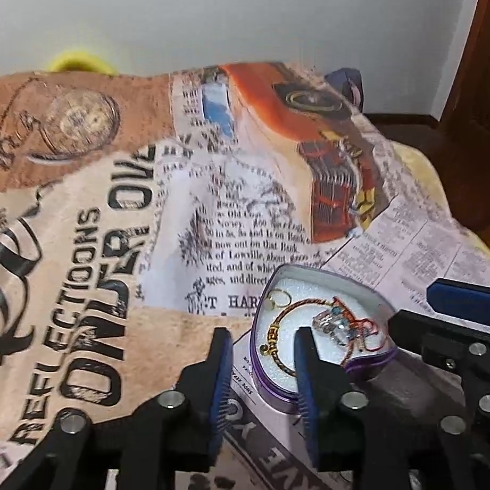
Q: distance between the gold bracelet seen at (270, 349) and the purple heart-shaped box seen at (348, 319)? 56 millimetres or so.
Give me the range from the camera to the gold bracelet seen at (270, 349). About 199 millimetres.
